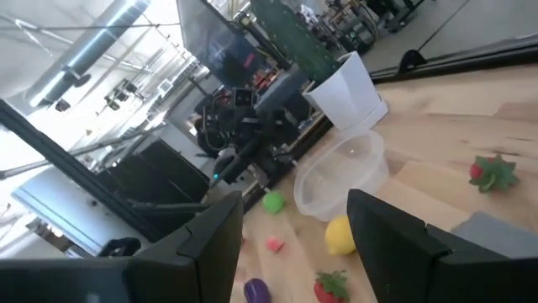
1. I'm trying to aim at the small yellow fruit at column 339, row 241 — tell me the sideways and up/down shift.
right 7.6 cm, down 17.0 cm
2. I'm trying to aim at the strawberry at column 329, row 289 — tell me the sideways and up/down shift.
right 5.5 cm, down 19.3 cm
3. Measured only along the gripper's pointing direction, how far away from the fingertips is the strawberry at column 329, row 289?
13.3 cm
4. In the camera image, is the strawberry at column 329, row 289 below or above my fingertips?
below
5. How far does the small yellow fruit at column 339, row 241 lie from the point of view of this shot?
34.5 cm
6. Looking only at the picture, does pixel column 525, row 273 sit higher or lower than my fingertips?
lower
